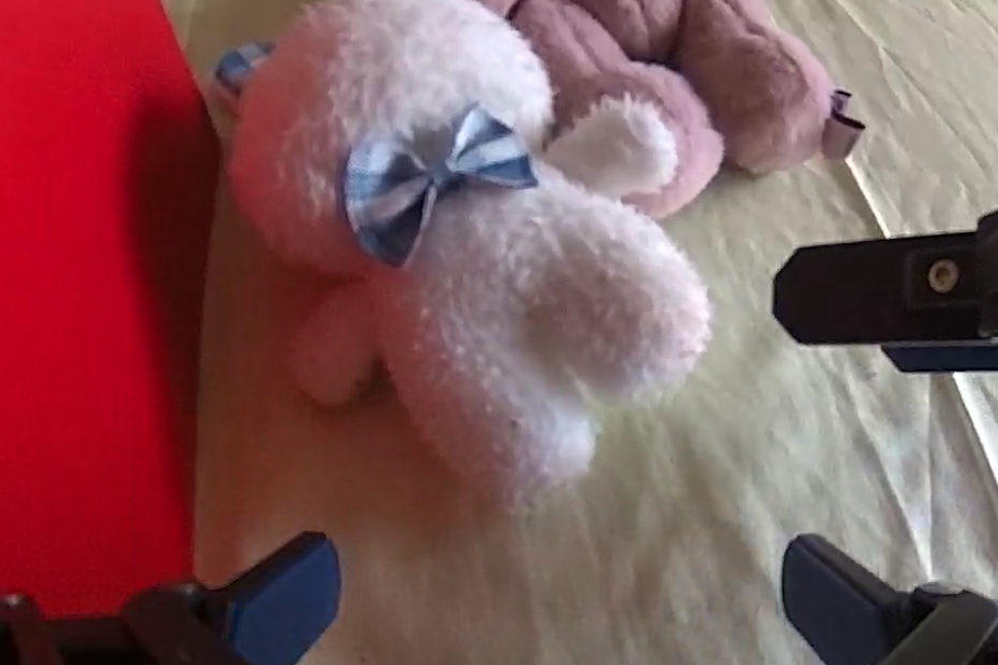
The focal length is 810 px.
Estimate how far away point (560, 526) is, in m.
0.179
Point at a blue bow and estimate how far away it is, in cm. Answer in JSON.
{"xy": [391, 189], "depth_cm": 16.2}
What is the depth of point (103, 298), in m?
0.147
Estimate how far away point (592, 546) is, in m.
0.177
